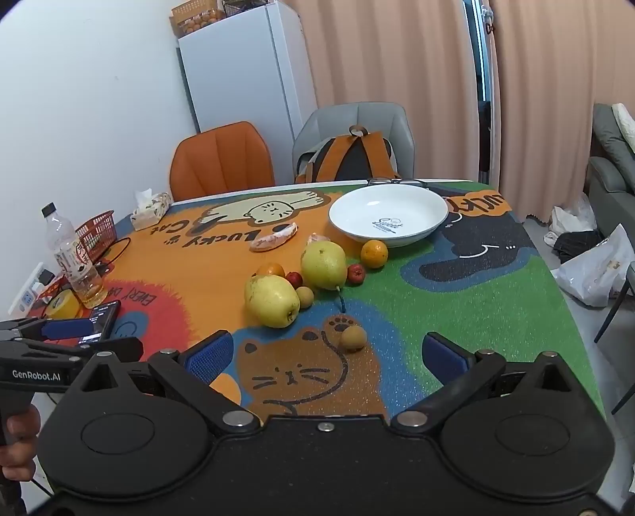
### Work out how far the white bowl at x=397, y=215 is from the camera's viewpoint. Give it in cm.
I'd estimate 53.0 cm.

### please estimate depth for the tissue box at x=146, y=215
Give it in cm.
71.9 cm, roughly.

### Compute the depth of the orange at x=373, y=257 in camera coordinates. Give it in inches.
That's 15.9 in.

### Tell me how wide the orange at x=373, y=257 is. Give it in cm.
3.8 cm wide.

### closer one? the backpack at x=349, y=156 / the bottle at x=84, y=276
The closer one is the bottle.

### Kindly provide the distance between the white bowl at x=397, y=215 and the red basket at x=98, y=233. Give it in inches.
31.4 in or so.

